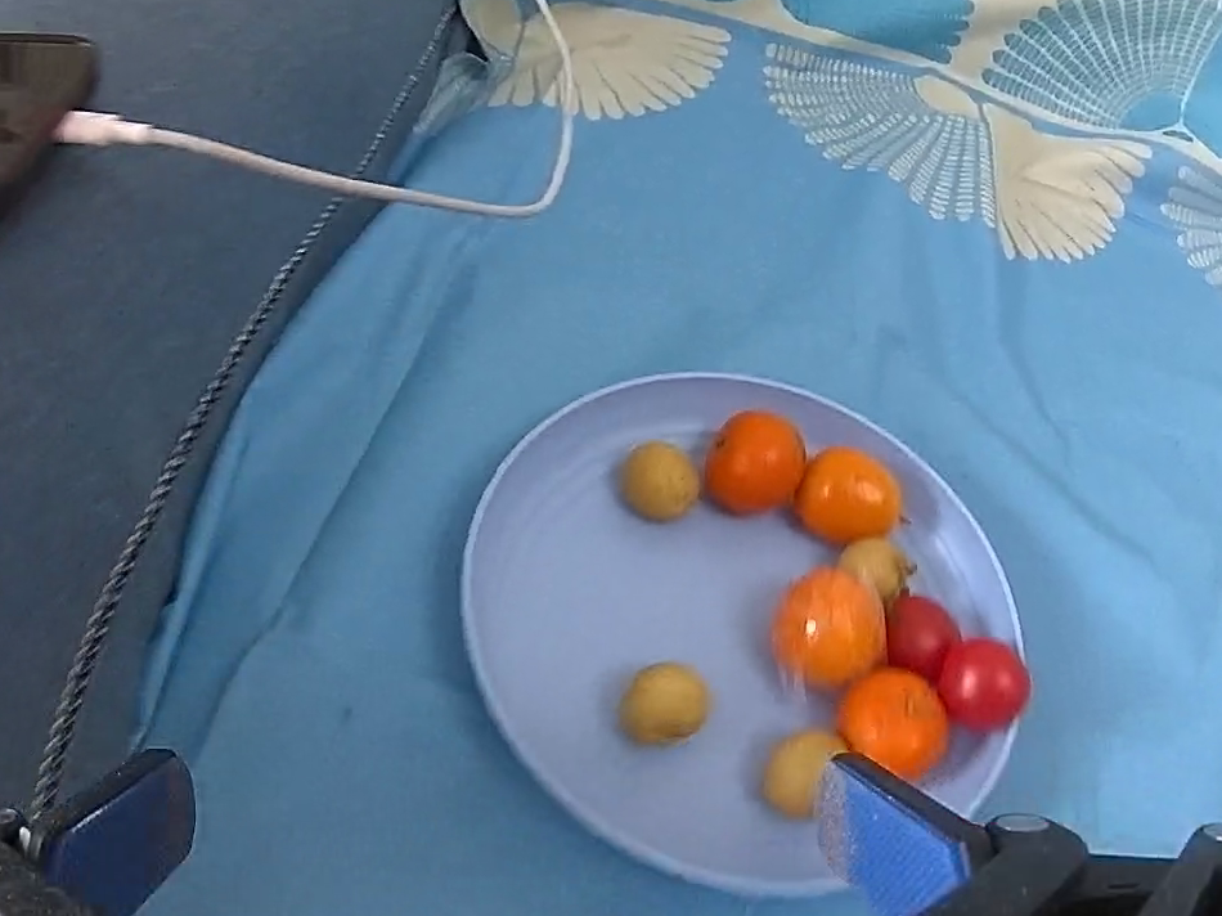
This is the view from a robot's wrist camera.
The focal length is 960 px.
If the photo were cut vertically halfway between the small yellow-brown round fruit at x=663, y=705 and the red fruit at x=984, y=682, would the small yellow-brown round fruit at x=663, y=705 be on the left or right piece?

left

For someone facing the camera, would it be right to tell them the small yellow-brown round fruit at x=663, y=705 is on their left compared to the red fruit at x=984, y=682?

no

